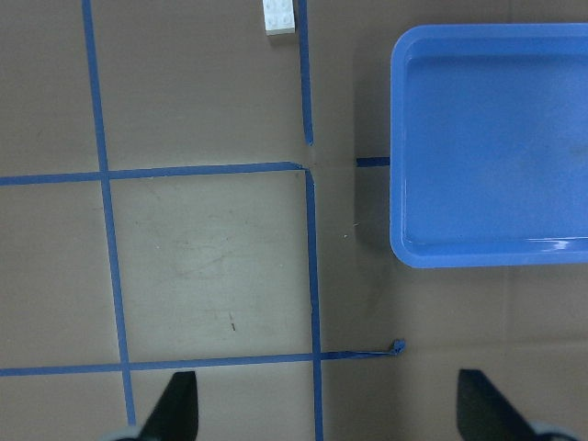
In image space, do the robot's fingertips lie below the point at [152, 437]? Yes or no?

No.

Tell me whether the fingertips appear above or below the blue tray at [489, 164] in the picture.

The fingertips appear below the blue tray at [489, 164] in the picture.

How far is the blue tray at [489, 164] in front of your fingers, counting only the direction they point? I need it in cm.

Estimated 35.6 cm.

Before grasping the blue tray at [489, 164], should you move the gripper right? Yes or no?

Yes

